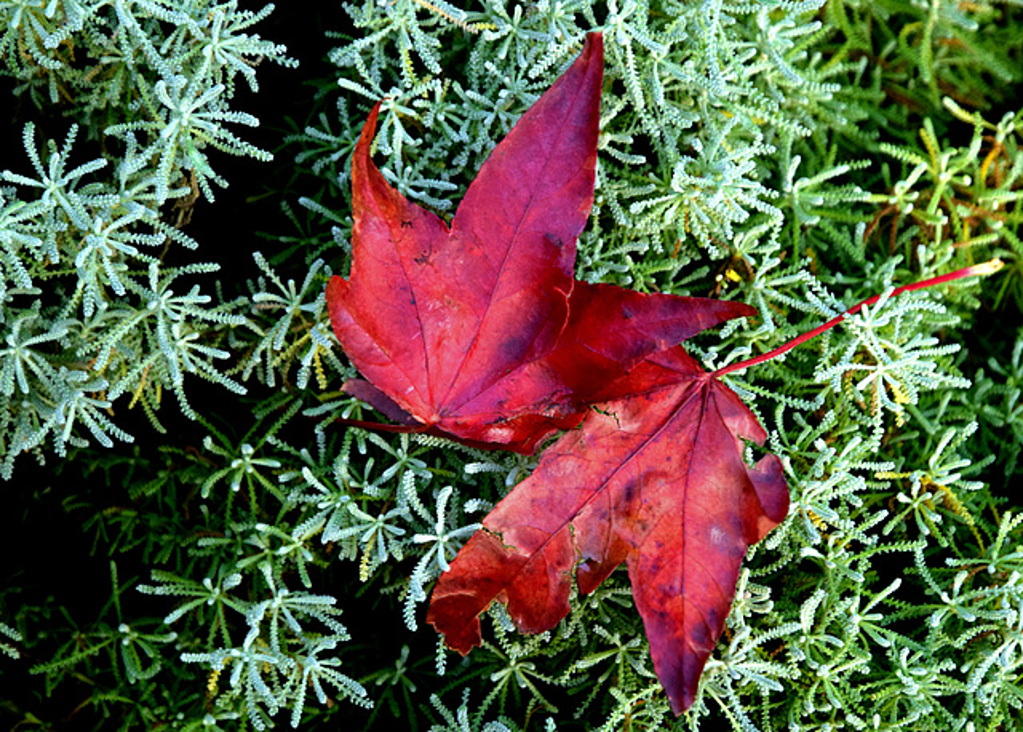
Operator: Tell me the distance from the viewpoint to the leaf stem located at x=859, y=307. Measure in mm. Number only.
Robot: 284
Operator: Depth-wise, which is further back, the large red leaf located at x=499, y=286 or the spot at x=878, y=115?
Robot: spot at x=878, y=115
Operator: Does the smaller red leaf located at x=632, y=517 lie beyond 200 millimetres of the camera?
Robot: Yes
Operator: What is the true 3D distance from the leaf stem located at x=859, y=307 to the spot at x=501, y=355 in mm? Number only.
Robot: 90
